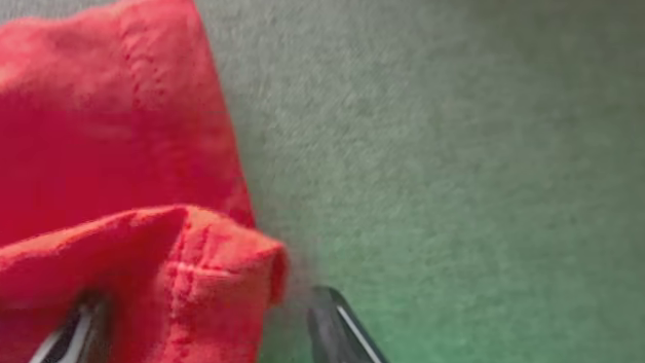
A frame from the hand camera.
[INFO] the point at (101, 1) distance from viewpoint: 12 centimetres
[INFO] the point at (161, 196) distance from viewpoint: 11 centimetres
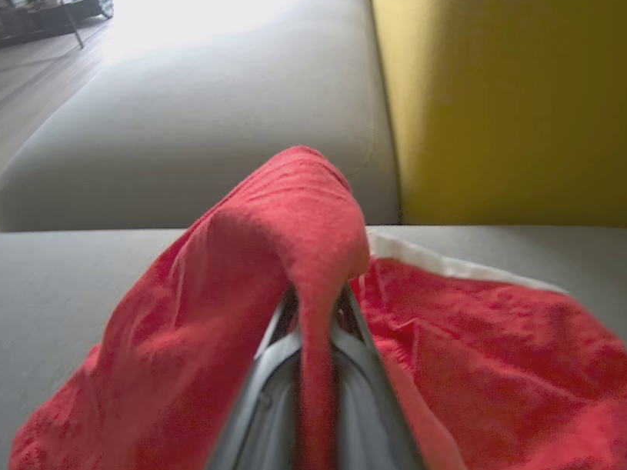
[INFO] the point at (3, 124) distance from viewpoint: 149 centimetres
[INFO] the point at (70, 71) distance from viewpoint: 185 centimetres
